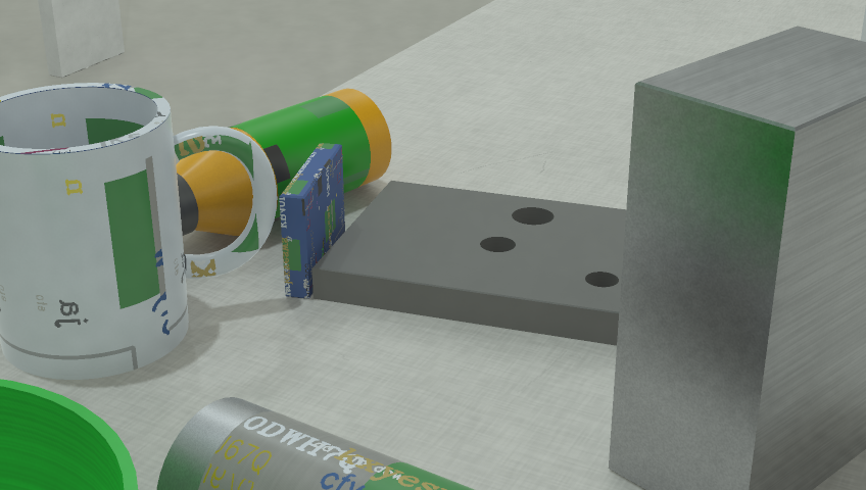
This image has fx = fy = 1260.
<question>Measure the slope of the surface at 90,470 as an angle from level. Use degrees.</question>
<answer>~81°</answer>
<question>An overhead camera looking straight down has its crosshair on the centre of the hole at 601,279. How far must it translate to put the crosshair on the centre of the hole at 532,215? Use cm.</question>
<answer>~7cm</answer>
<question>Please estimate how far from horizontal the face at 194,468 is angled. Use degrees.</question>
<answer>~45°</answer>
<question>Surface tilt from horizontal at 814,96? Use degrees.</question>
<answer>~0°</answer>
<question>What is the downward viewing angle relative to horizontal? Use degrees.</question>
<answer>~26°</answer>
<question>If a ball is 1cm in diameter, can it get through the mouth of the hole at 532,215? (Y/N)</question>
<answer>Y</answer>
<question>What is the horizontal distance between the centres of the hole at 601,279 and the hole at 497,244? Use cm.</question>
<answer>~5cm</answer>
